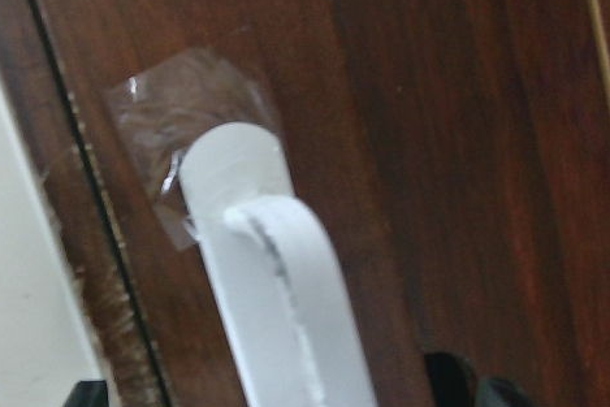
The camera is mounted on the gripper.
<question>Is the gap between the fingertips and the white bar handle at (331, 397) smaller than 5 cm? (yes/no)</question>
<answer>yes</answer>
